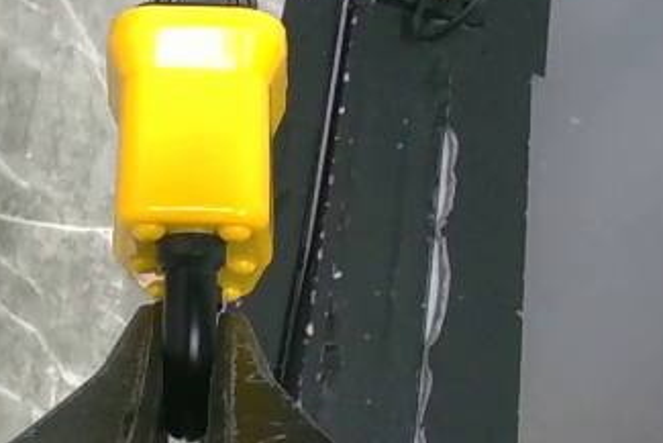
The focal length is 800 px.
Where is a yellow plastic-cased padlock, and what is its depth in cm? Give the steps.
Location: (198, 72)
Edge pixels: (119, 153), (270, 153)
Span in pixels = 270 - 119 = 151 px
Physical span ≈ 2.2 cm
Distance from the camera = focal length · physical span / span in pixels = 800 · 2.2 / 151 = 11.7 cm
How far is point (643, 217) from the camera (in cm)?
45.9
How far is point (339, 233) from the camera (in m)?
0.407
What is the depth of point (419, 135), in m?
0.436
